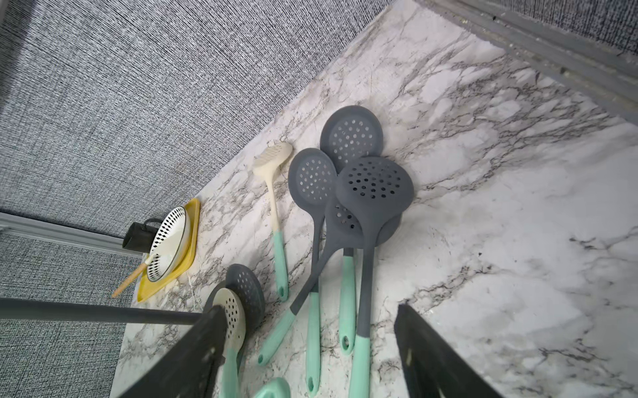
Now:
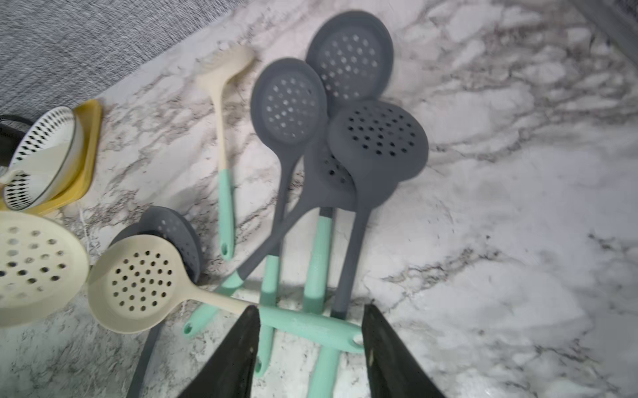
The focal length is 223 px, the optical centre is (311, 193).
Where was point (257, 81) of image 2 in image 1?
[291, 165]
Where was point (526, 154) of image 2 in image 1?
[501, 178]
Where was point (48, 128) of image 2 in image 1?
[170, 223]
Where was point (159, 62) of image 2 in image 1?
[232, 164]
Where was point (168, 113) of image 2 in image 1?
[239, 198]
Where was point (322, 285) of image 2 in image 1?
[352, 312]
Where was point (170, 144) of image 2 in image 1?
[241, 219]
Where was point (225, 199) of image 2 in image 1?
[279, 254]
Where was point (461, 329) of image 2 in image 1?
[469, 339]
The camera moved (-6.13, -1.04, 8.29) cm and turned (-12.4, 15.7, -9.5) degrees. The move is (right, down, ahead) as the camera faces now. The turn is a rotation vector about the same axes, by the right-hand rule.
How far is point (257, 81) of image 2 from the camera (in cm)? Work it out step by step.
Same point in image 1: (291, 165)
Lens distortion: small, but non-square pixels can throw off triangulation
Estimated depth ≈ 28.1 cm
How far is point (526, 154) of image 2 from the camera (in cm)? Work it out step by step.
Same point in image 1: (501, 178)
Lens distortion: small
With the camera's turn undone = (501, 178) rotated by (12.4, -15.7, 9.5) degrees = (420, 158)
Parallax in x = 420 − 526 = -106 px
Pixels from centre = 420 − 311 = 109 px
Depth = (focal length × move right − pixels from centre × move ahead) / parallax = (223 × (-6.13) − 109 × 8.29) / (-106) = (-1366.99 − 903.61) / (-106) = -2270.6 / (-106) = 21.4 cm
